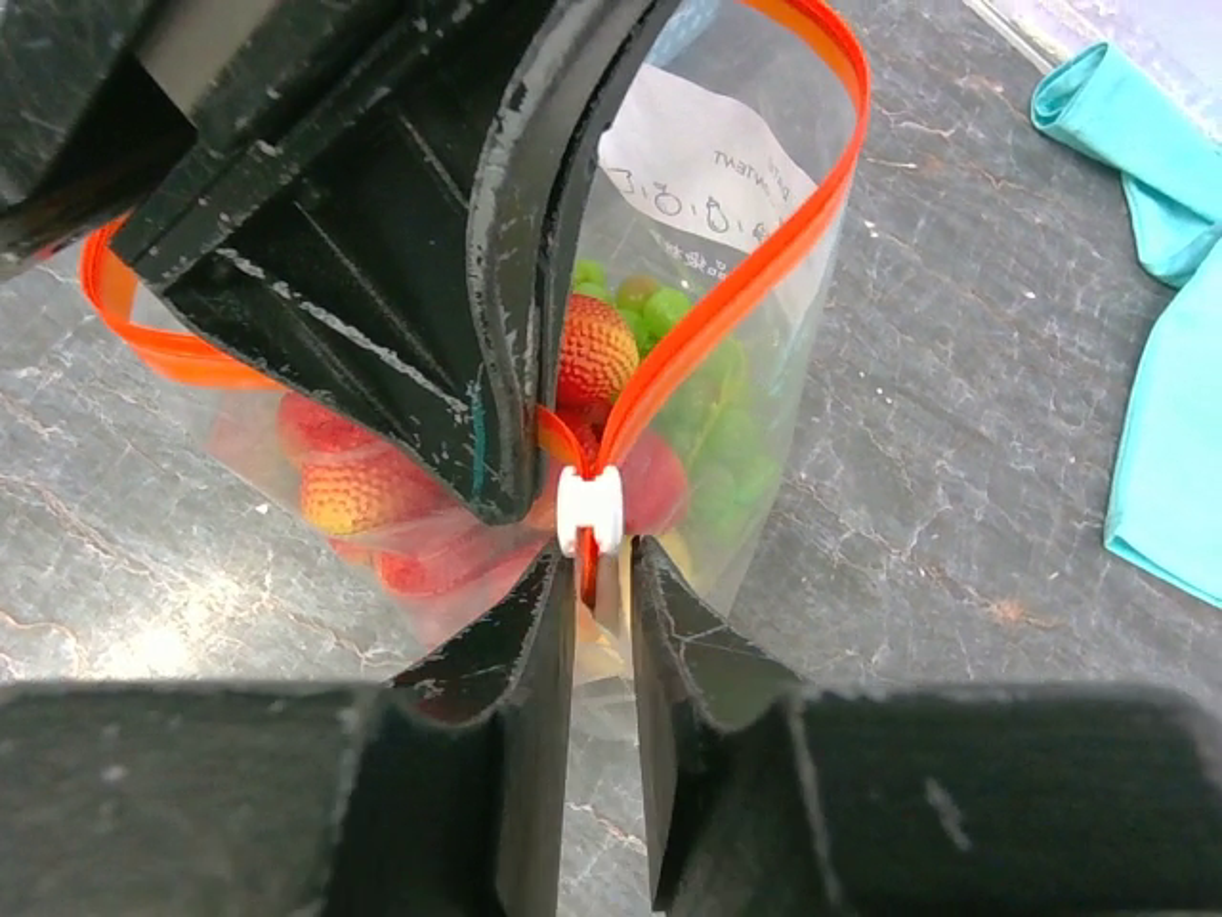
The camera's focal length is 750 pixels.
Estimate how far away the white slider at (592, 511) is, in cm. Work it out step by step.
Real size ≈ 1.3 cm
Endpoints: (556, 511), (623, 511)
Size in pixels = 623 - 556 = 67 px
Depth = focal length · real size / size in pixels = 750 · 1.3 / 67 = 14.6 cm
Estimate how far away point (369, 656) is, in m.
0.331
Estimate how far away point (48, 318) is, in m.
0.352
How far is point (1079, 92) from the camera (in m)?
0.467
